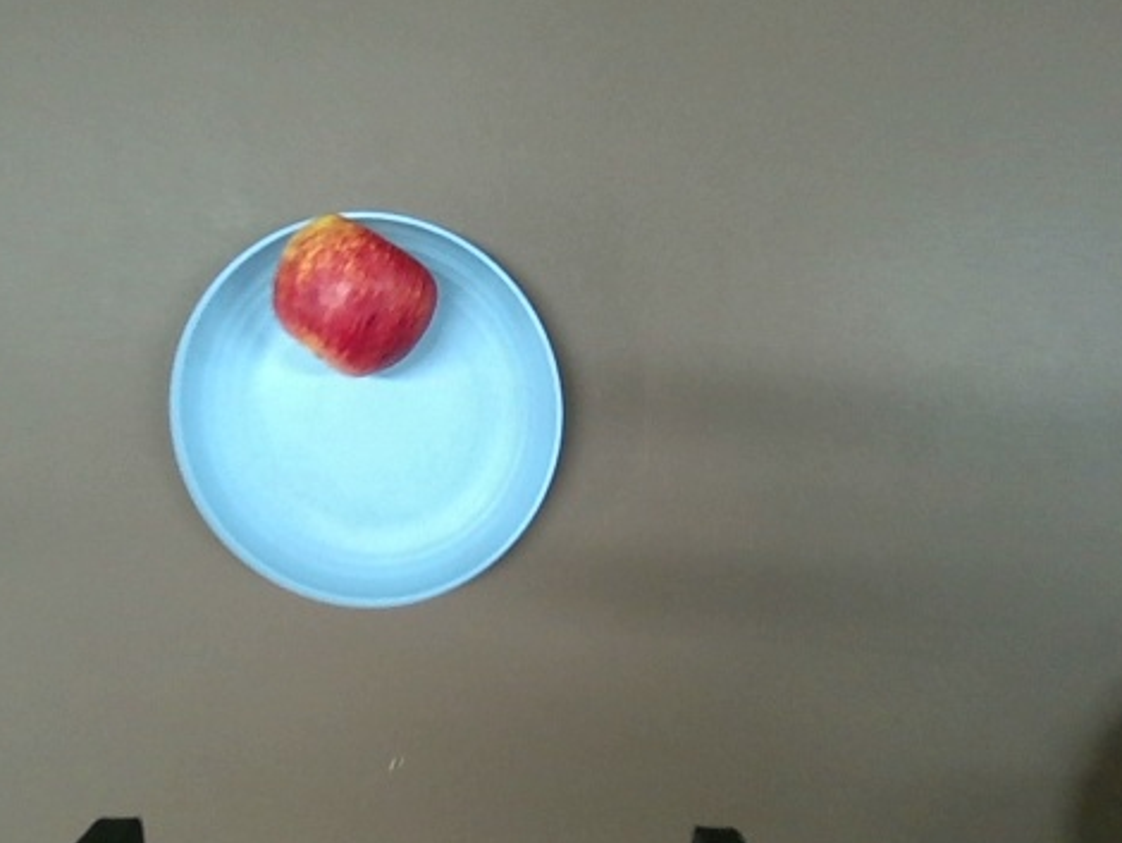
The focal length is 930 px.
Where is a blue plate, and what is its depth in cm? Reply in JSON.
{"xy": [378, 490], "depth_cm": 49.1}
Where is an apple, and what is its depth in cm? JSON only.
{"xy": [356, 299], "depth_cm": 41.0}
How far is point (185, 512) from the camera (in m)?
0.503
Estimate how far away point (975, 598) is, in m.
0.502
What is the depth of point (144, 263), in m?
0.474
